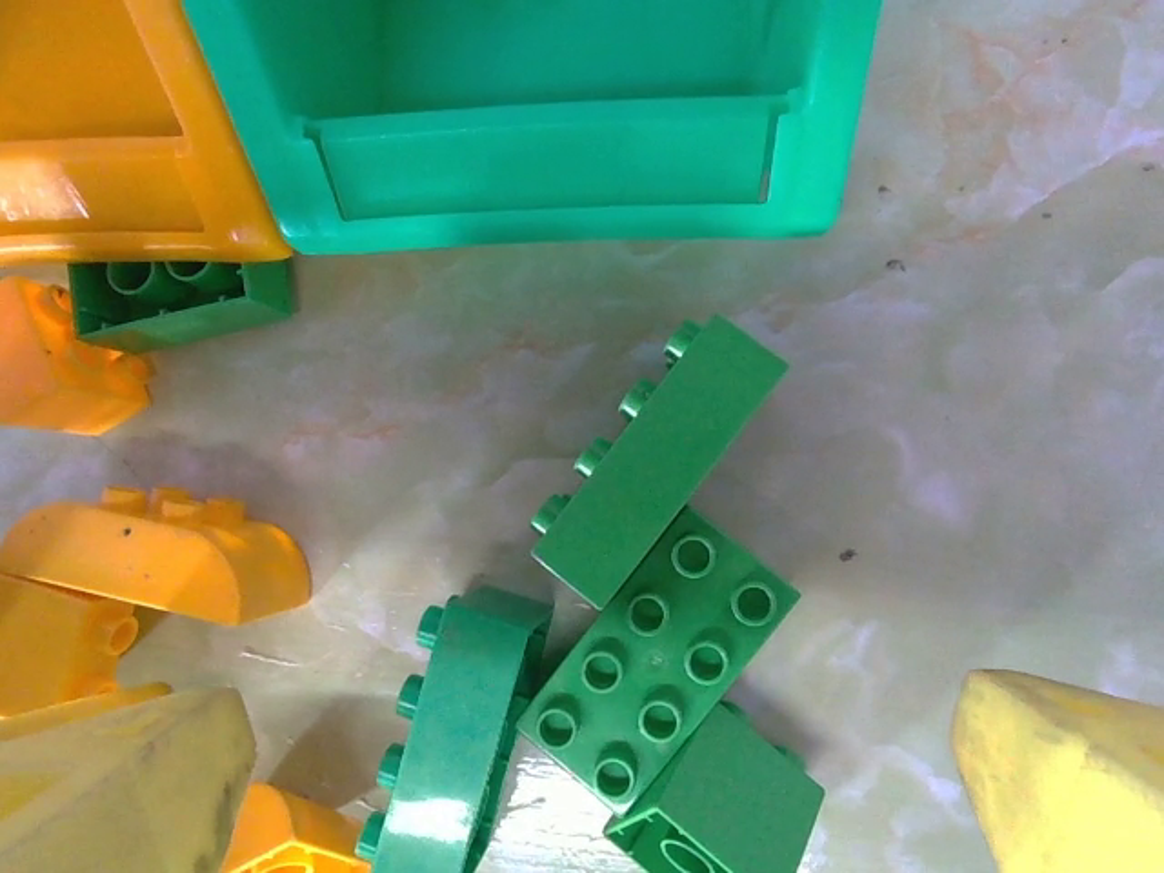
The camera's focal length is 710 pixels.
For the green lego at column 644, row 473, is its width over 3 centimetres?
(a) Yes
(b) No
-> (b)
Along whichever side is longest, how long is the green lego at column 644, row 473?
(a) 6 centimetres
(b) 3 centimetres
(c) 10 centimetres
(d) 4 centimetres
-> (a)
how far the orange lego at column 171, row 553 from the orange bin at column 122, row 164
(a) 4 centimetres
(b) 9 centimetres
(c) 17 centimetres
(d) 2 centimetres
-> (b)
